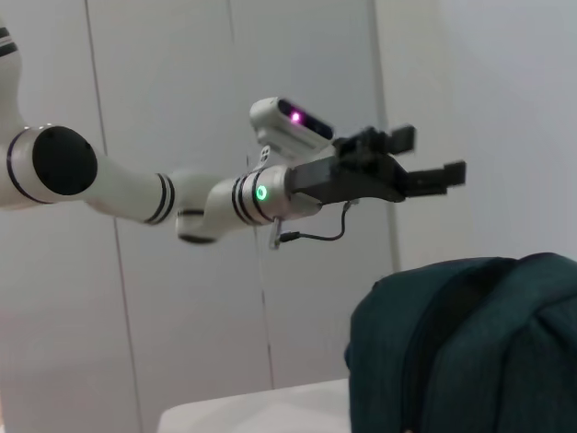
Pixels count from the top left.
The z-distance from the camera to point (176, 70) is 137 centimetres.
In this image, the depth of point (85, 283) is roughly 143 centimetres.
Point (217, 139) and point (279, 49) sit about 27 centimetres from each other.
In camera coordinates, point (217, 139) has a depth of 138 centimetres.
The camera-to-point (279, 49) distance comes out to 137 centimetres.
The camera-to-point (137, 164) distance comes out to 139 centimetres.
